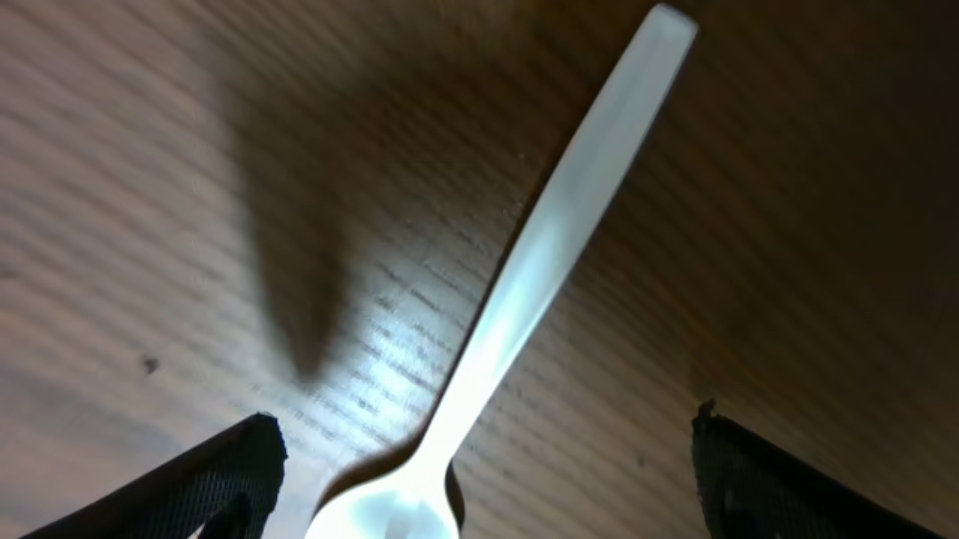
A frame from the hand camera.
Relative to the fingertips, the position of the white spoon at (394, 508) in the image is lower.
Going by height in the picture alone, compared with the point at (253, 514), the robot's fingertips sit higher.
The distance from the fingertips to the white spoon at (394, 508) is 3.9 cm.
